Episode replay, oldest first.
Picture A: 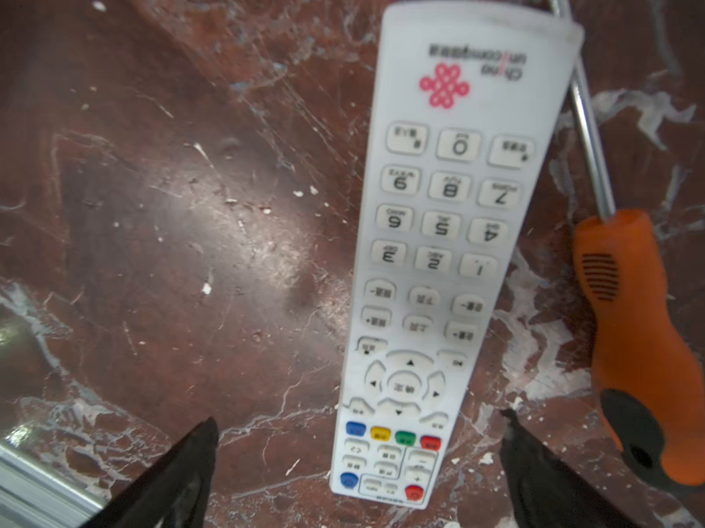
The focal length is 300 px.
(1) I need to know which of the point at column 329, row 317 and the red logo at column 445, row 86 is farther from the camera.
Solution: the point at column 329, row 317
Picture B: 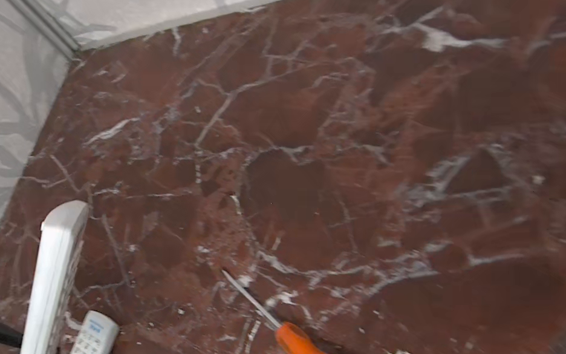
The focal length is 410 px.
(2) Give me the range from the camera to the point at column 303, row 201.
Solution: ~44.8 cm
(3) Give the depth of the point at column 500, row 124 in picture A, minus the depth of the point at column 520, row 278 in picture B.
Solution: -26.9 cm
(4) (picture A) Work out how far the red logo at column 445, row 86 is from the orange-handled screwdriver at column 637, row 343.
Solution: ~9.9 cm
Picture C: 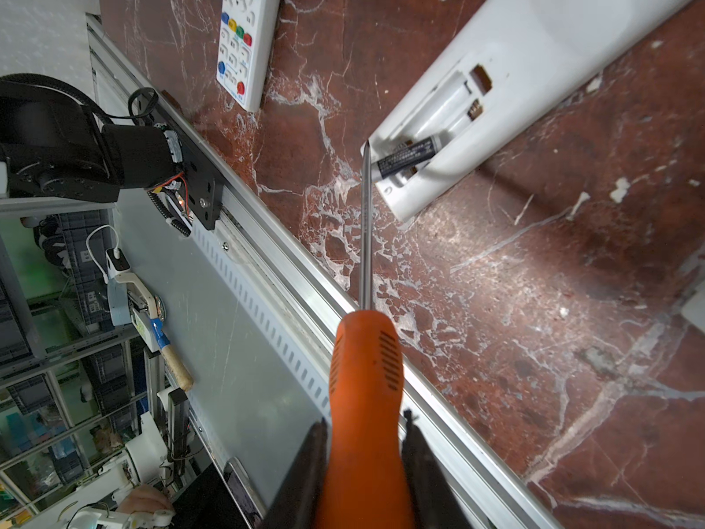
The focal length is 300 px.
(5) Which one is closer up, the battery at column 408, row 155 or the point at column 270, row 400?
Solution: the battery at column 408, row 155
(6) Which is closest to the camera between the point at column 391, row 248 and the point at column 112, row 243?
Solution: the point at column 391, row 248
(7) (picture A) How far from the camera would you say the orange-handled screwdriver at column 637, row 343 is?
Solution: ~9.7 cm
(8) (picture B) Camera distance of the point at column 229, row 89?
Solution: ~57.3 cm
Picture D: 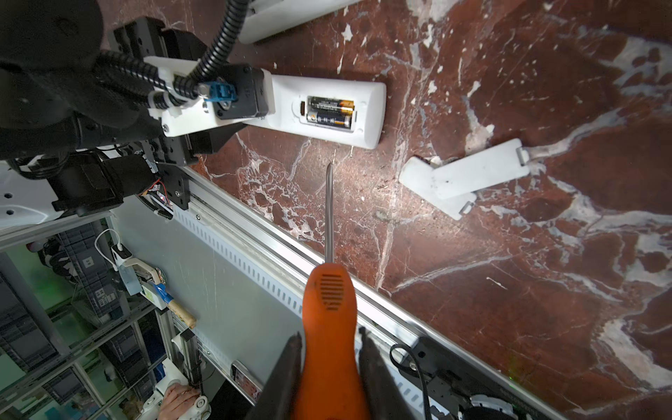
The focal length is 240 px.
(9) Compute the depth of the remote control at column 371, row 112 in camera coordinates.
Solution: ~19.0 cm
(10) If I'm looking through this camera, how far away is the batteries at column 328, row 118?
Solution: ~21.2 cm
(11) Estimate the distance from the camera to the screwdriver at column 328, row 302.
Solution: ~9.1 cm
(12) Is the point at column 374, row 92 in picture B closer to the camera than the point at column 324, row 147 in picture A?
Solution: no
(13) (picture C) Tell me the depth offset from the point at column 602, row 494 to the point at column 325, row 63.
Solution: ~5.2 cm
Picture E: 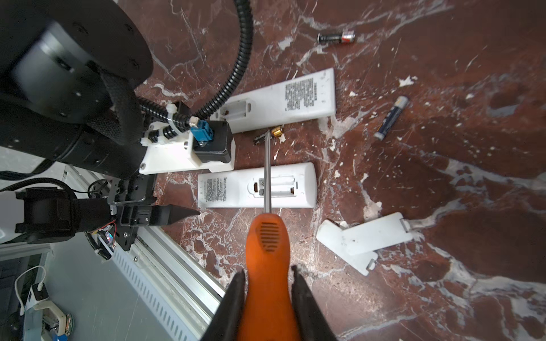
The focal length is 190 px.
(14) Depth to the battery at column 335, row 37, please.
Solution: ~22.8 cm
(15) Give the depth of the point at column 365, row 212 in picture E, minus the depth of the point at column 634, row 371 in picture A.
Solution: 10.6 cm
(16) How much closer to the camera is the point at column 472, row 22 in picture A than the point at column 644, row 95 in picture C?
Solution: 3.1 cm
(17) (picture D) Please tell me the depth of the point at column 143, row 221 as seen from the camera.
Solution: ~57.0 cm
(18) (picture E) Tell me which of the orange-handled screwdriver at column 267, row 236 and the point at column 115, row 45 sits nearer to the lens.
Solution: the orange-handled screwdriver at column 267, row 236
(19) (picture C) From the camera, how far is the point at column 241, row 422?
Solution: ~45.0 cm
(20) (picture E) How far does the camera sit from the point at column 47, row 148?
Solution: ~14.4 cm
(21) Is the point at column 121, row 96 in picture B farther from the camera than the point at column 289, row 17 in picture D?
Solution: yes
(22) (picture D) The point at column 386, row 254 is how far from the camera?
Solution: ~25.5 cm
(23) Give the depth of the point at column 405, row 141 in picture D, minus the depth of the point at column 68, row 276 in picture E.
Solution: -31.4 cm
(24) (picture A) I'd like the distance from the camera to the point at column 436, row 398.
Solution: ~11.5 cm
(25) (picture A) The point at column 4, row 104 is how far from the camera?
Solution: ~11.4 cm
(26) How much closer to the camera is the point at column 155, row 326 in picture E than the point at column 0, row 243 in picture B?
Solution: 29.3 cm
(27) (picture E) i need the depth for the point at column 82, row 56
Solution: ~10.1 cm
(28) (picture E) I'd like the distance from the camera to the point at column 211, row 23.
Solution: ~33.6 cm
